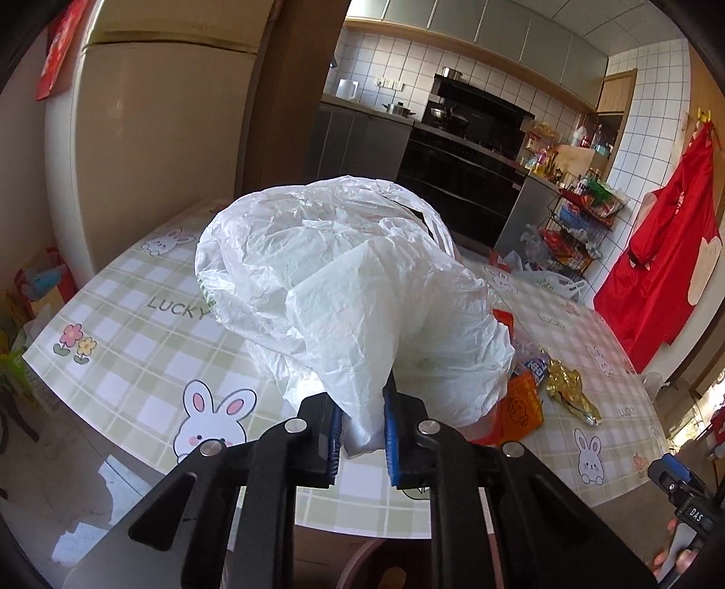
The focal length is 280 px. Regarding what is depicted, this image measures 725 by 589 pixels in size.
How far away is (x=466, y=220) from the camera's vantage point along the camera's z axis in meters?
1.987

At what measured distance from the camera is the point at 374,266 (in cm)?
10.5

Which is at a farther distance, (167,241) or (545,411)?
(167,241)

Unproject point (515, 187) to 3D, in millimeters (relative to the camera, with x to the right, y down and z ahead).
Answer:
(1148, -843, 1708)

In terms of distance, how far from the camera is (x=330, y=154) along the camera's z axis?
4.544ft

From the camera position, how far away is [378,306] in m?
0.101

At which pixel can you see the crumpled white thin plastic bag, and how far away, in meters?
(344,271), 0.102 meters

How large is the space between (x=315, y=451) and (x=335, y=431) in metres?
0.011

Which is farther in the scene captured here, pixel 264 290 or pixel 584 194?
pixel 584 194

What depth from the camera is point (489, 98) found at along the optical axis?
1694 millimetres

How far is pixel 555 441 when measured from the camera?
0.269 m

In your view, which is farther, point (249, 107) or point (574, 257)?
point (574, 257)

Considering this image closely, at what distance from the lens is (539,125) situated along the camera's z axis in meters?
1.681

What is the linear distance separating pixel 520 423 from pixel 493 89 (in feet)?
8.756

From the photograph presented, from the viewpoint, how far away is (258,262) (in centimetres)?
11.2

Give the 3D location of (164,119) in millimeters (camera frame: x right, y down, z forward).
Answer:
(-384, -357, 355)

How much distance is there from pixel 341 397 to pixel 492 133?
8.379ft

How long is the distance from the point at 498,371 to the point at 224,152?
74.8cm
